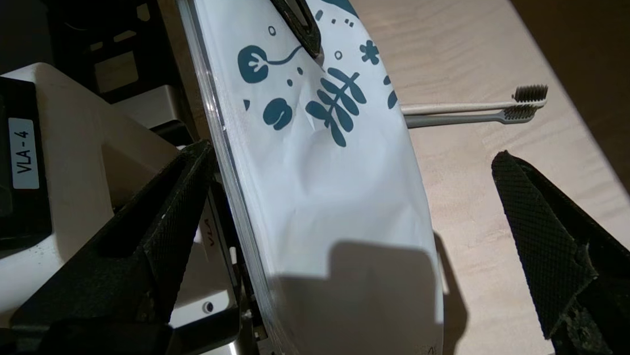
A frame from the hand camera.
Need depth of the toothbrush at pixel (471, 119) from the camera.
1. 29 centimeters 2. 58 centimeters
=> 1.
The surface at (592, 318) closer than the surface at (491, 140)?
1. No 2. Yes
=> 2.
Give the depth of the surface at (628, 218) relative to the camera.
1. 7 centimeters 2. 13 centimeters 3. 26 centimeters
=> 3.
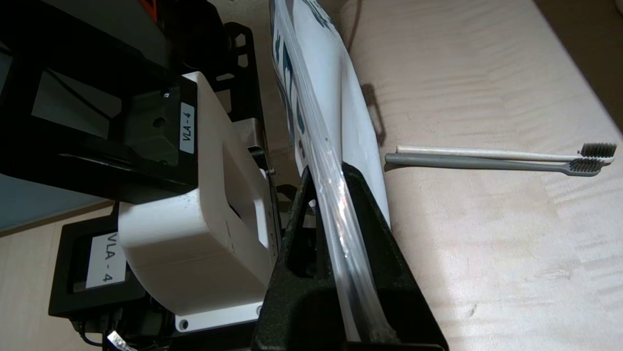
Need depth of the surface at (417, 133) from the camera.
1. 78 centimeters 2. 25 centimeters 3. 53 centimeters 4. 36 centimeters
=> 4.
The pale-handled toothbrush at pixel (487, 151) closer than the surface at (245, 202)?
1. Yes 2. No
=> 1.
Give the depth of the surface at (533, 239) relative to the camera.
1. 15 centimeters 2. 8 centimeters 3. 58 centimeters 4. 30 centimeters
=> 4.
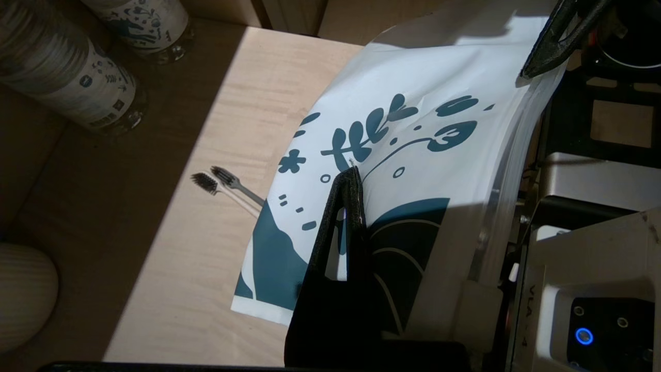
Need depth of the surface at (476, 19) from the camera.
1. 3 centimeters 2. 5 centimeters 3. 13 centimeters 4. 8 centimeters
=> 3.
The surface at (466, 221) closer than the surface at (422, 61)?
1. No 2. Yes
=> 2.
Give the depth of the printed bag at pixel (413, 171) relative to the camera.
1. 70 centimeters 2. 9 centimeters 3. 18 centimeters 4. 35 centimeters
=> 2.
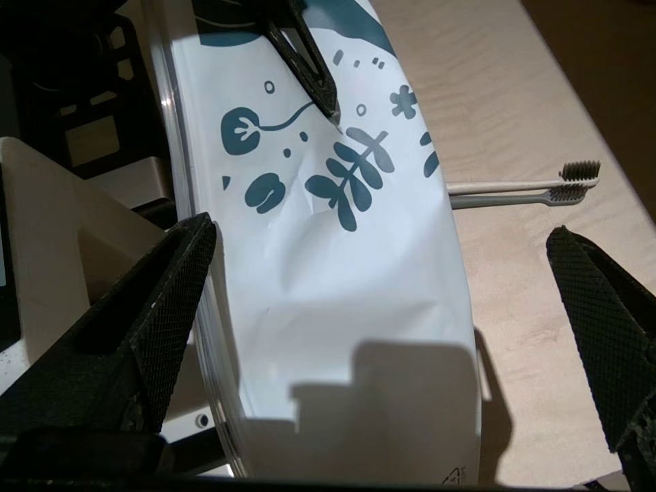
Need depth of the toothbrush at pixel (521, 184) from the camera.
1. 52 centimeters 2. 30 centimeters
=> 2.
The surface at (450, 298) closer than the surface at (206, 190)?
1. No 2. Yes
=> 1.
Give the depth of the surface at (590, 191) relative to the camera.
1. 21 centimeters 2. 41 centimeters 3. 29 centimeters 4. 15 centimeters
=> 3.
